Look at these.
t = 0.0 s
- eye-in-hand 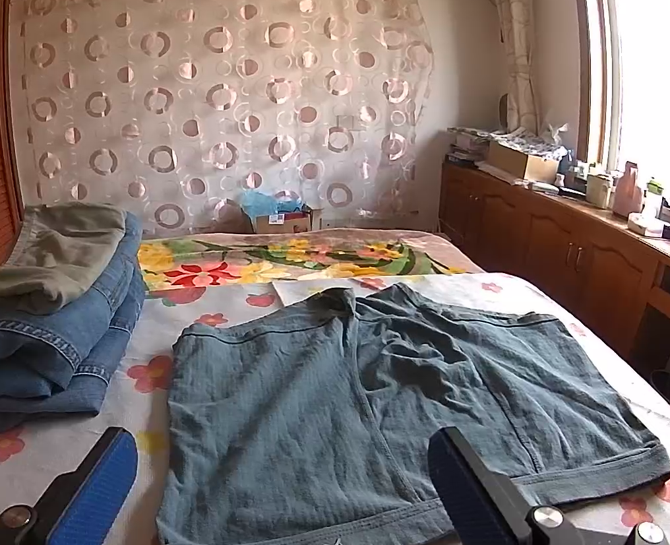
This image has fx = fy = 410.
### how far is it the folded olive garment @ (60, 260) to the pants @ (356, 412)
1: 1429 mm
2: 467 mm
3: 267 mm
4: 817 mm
3

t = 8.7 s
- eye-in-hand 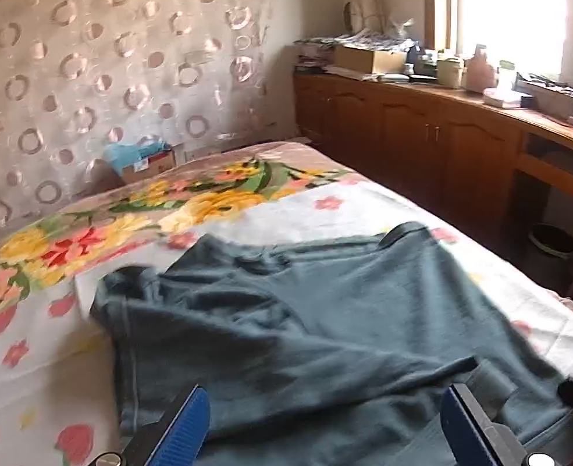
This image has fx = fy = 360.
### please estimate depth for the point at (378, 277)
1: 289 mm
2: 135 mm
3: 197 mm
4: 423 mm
1

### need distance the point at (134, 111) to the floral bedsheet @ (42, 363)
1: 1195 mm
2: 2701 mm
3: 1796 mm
3

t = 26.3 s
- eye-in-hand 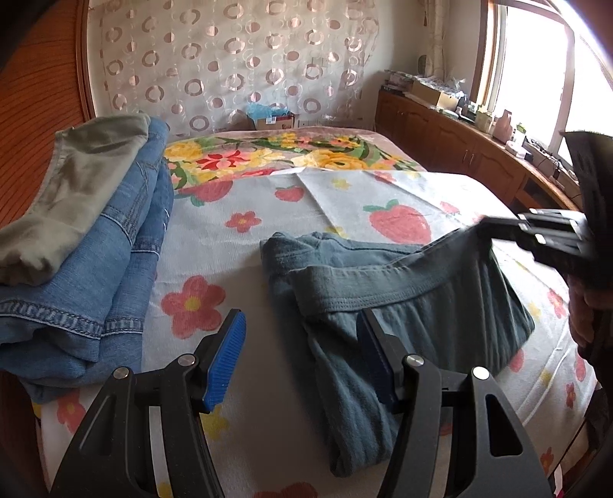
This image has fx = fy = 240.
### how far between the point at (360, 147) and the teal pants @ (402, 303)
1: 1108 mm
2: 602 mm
1

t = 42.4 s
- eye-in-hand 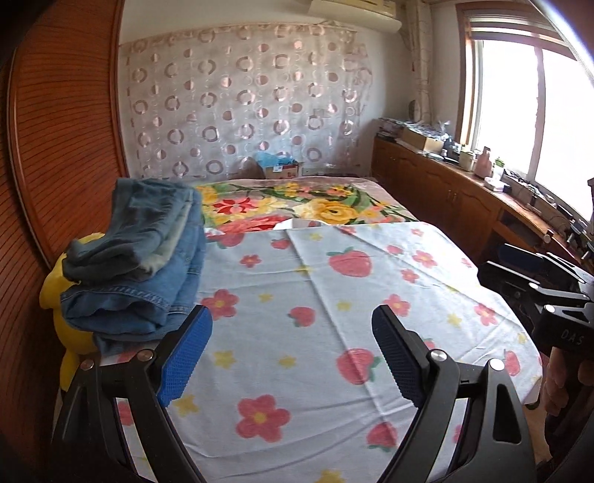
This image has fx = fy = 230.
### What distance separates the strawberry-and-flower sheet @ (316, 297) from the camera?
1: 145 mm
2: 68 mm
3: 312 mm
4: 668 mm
3

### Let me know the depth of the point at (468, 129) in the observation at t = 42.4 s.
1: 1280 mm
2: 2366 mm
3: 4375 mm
1

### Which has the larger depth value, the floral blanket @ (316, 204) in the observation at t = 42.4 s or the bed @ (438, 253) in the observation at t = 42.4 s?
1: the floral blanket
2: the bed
1

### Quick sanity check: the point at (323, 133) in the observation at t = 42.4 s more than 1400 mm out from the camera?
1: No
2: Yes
2

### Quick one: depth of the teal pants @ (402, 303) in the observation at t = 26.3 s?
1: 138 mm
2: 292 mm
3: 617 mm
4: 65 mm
1

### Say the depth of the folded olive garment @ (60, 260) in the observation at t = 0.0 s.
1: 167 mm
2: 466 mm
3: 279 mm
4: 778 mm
3

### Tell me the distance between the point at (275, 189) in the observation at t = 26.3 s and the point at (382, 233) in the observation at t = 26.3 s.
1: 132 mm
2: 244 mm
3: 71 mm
1

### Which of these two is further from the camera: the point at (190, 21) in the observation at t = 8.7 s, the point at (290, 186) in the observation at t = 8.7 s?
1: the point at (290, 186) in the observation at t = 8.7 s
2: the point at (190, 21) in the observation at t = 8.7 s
2

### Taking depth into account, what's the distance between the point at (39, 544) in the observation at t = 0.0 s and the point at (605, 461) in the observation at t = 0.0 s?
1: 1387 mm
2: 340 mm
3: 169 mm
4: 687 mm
2

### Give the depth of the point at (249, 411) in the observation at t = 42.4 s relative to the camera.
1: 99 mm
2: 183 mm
2

